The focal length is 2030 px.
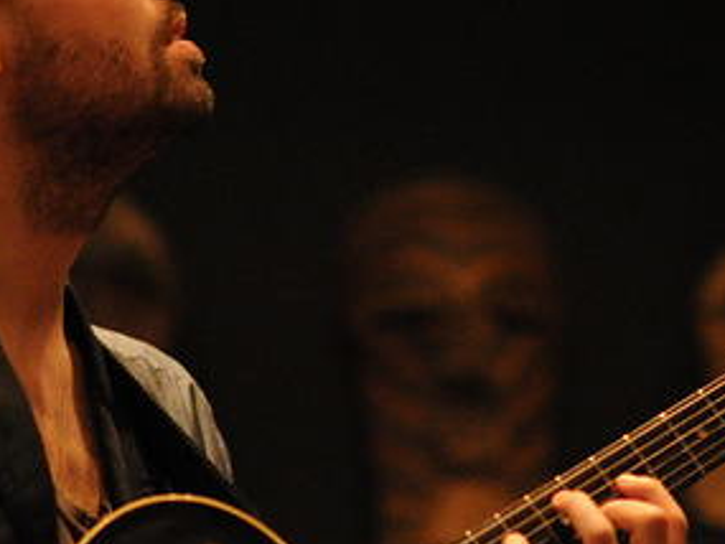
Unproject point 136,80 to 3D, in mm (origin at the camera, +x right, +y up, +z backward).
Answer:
(-205, 174, -1837)

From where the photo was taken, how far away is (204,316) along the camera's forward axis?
4528 mm

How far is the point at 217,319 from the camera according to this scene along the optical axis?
4.53 metres

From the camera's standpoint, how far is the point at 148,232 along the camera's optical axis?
13.8 ft

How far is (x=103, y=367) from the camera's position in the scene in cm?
192

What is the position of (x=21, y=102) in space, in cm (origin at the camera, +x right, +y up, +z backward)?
(-31, 15, -184)

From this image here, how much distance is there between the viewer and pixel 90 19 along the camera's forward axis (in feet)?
6.05

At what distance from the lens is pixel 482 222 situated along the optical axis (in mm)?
4350

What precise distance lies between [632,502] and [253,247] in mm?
2928

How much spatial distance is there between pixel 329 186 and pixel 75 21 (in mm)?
2797

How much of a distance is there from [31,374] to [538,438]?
2550mm

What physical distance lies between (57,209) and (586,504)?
553 millimetres

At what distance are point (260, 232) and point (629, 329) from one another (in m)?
0.86

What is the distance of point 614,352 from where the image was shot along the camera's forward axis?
463 centimetres

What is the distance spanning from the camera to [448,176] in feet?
15.1

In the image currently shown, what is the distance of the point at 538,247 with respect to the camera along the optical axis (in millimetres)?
4387

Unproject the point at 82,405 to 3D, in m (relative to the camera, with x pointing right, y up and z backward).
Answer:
(-0.27, -0.13, -1.92)
